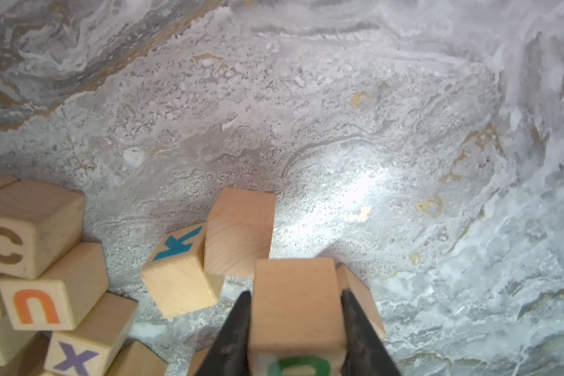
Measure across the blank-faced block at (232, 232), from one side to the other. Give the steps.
True size: about 3.0 cm
Edges: (205, 229), (272, 237)
Apparent size = sqrt((272 - 205)^2 + (237 - 229)^2) = 67 px
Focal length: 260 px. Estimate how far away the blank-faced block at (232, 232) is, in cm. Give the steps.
Depth = focal length * true size / apparent size = 260 * 3.0 / 67 = 11.6 cm
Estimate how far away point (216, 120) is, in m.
0.13
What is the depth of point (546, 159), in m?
0.14
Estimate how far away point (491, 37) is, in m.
0.13
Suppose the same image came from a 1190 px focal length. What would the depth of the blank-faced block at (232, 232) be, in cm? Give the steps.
Depth = focal length * true size / apparent size = 1190 * 3.0 / 67 = 53.3 cm
